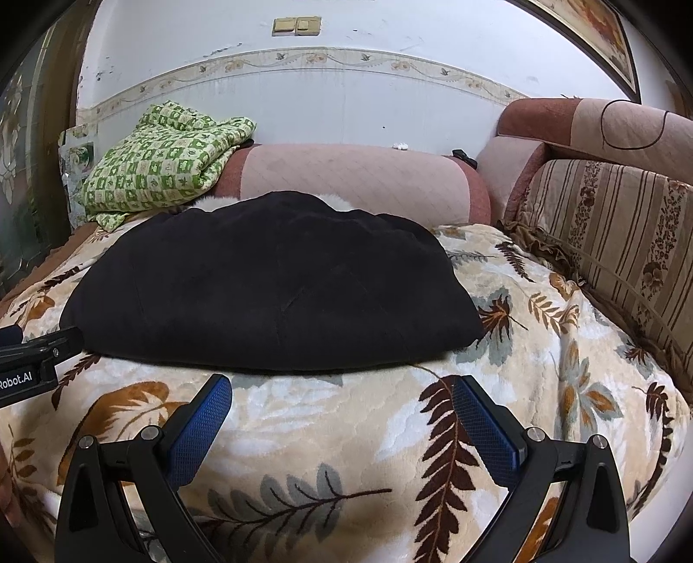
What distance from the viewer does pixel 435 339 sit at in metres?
0.226

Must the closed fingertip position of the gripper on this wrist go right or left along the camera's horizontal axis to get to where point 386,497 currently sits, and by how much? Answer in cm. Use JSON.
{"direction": "right", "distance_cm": 2.7}

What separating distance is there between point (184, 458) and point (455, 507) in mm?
162

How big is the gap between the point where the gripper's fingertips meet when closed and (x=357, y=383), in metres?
0.109

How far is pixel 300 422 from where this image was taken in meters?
0.186

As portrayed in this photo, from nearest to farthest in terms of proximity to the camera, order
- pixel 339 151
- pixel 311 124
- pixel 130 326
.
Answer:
pixel 130 326
pixel 339 151
pixel 311 124

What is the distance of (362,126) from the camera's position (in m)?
0.779

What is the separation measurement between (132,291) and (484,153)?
108.0 centimetres

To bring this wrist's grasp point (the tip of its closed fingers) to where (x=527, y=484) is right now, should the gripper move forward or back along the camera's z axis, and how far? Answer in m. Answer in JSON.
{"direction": "back", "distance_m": 0.086}

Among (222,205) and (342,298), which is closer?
(342,298)

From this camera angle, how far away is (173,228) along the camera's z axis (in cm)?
25.3

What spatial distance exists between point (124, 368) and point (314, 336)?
205 mm

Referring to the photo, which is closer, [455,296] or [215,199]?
[455,296]

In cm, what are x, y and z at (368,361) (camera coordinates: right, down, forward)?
(2.3, 5.4, 22.5)

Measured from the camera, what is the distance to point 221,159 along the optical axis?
59.5 centimetres

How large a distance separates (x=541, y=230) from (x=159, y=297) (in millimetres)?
794

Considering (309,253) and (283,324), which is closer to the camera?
(283,324)

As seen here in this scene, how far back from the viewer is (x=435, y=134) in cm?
79.3

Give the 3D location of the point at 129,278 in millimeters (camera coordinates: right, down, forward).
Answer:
(-217, -20, 208)

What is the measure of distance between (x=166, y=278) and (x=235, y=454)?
0.162 m

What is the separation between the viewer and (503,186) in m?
0.662

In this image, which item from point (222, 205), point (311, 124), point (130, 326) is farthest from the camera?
point (311, 124)

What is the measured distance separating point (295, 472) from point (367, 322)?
0.419 ft

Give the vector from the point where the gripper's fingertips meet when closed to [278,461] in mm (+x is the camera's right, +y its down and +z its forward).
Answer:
(-44, 73, 23)

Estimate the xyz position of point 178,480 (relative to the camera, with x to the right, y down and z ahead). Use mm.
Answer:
(-51, 57, 57)

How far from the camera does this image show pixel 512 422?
0.072 metres

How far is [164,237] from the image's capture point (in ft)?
0.803
